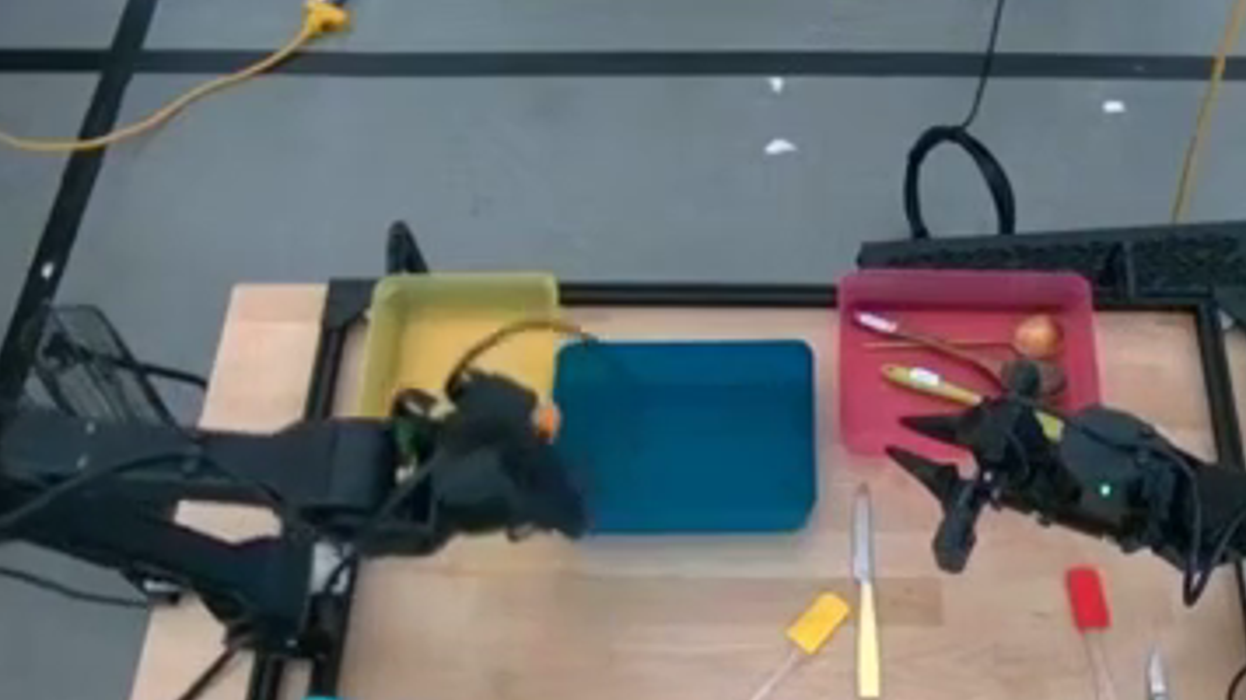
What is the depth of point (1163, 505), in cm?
82.5
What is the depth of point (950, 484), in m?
0.89
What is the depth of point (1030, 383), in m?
0.92
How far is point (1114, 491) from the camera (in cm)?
79.9
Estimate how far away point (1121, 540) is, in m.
0.87
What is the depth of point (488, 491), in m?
0.75
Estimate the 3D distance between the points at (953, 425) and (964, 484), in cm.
5.4
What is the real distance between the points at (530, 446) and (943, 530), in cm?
31.7
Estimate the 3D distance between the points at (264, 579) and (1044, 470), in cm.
62.4
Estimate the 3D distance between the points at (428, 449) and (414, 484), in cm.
2.6
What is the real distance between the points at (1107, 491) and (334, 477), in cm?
52.9
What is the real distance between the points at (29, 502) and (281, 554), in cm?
23.4
